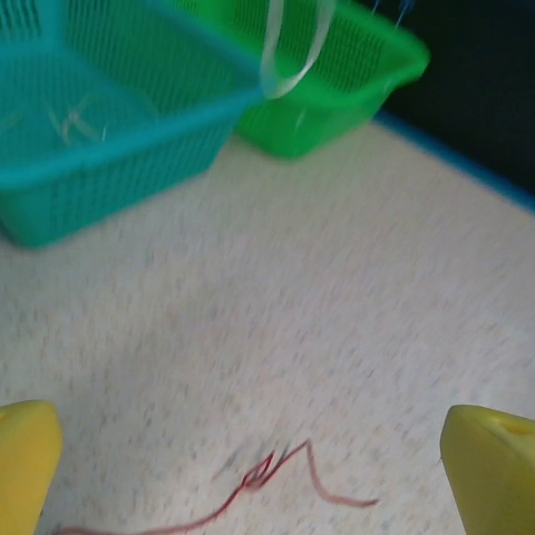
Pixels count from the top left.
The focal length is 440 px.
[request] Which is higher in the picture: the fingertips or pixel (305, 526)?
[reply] the fingertips
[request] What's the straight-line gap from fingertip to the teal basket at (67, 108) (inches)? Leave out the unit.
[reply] 17.4
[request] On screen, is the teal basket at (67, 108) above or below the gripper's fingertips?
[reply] above
